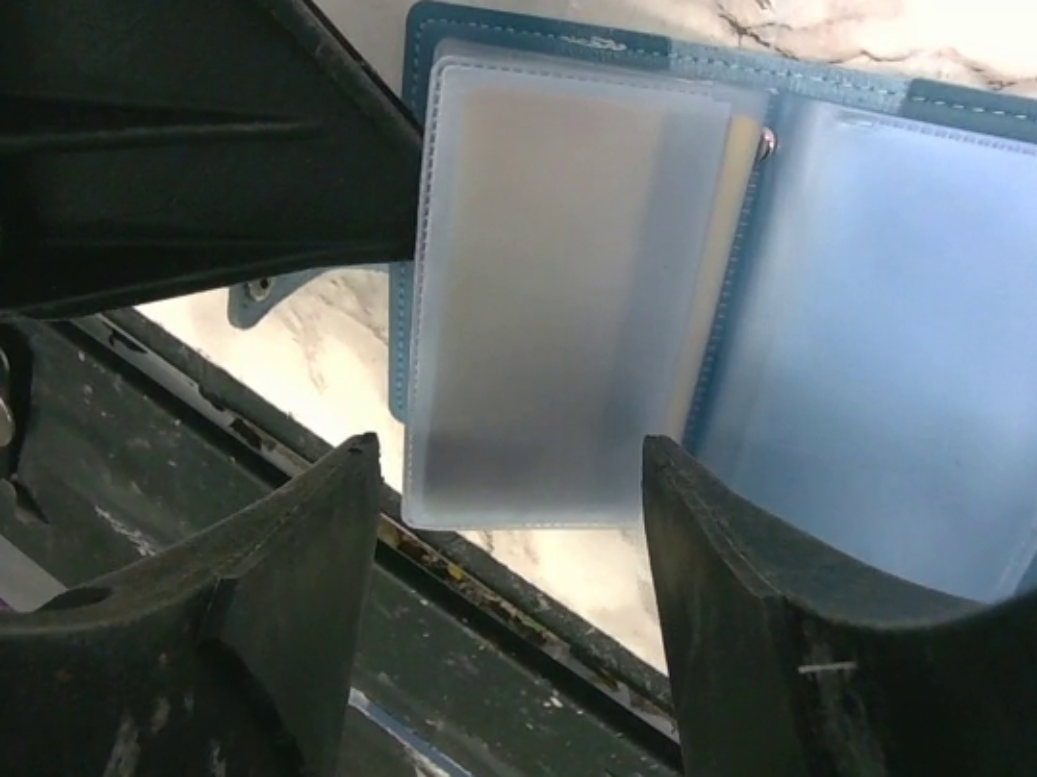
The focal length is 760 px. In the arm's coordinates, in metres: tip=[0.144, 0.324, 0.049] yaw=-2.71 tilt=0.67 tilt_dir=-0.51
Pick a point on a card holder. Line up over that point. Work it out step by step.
Card holder: at (945, 502)
Where the gripper would land: (515, 448)
Error right in the image ≈ 0.078 m
Error up in the image ≈ -0.004 m
Image right, in the arm's axes = (cos(yaw), sin(yaw)) = (cos(-2.71), sin(-2.71)) = (-0.908, -0.418)
Image up, in the arm's axes = (-sin(yaw), cos(yaw)) = (0.418, -0.908)
Move = error right · image right + error up · image up = 0.078 · (-0.908, -0.418) + (-0.004) · (0.418, -0.908) = (-0.072, -0.029) m
Goal = tip + move = (0.144, 0.324) + (-0.072, -0.029) = (0.072, 0.295) m
Distance to move = √((-0.072)² + (-0.029)²) = 0.078 m
Lined up before moving (within 0.02 m)? 0.078 ≥ 0.02, so no
